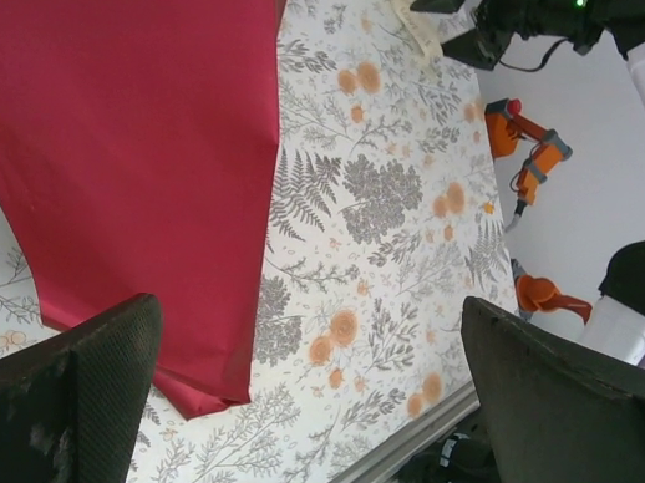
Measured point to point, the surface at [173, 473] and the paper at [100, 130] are 11 inches apart.
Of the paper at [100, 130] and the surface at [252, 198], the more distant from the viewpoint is the surface at [252, 198].
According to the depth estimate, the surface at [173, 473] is 16 inches from the camera.
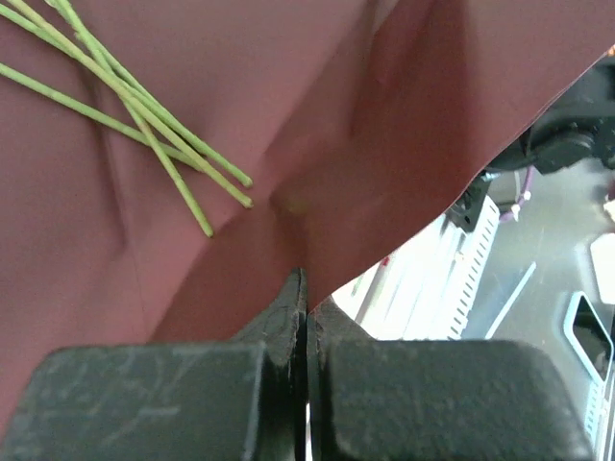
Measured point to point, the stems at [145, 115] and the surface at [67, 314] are 5 inches apart.
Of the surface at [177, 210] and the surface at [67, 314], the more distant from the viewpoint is the surface at [177, 210].
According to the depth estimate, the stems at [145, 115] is 9 inches from the camera.
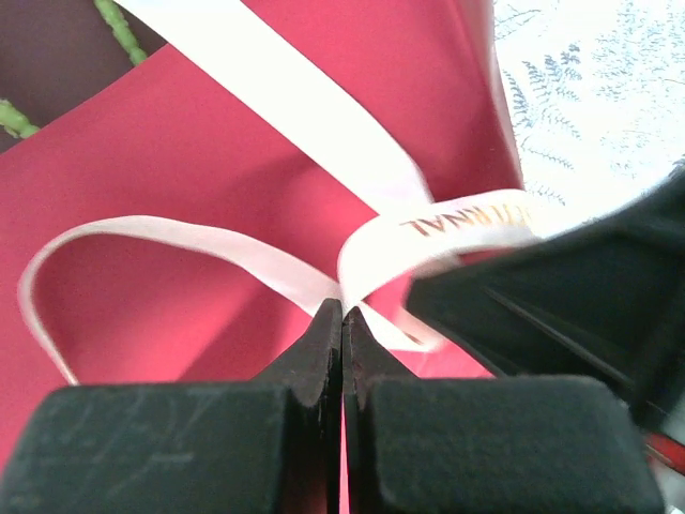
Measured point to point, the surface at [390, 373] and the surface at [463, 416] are 2 inches apart.
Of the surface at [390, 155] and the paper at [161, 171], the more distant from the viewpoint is the surface at [390, 155].
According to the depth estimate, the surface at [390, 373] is 3 inches from the camera.
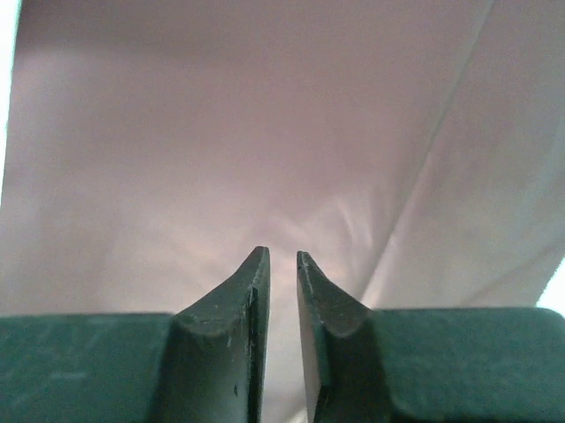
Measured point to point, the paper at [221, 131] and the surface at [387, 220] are 6 inches apart.
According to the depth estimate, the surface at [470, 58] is 10 inches from the camera.
